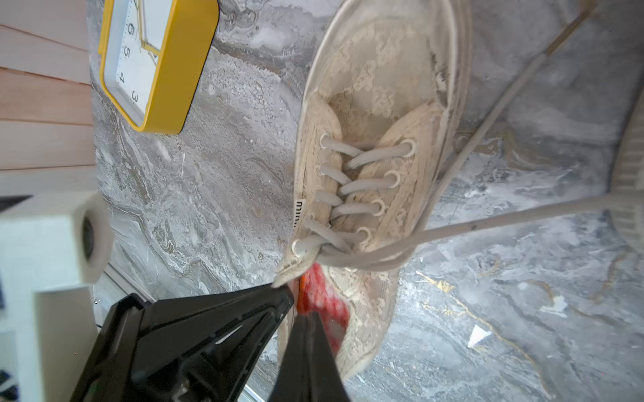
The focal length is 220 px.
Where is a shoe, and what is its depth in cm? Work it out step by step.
Position in the image: (387, 82)
Edges: (296, 153), (428, 196)
Apparent size = sqrt((428 - 296)^2 + (196 - 153)^2) = 139 px
Real size ≈ 8.0 cm
Depth = focal length * real size / apparent size = 220 * 8.0 / 139 = 12.7 cm
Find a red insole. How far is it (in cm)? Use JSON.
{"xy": [318, 299], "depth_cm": 12.9}
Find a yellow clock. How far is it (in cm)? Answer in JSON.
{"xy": [155, 34], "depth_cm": 21.6}
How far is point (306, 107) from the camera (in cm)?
14.3
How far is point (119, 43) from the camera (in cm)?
24.3
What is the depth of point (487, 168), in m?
0.142
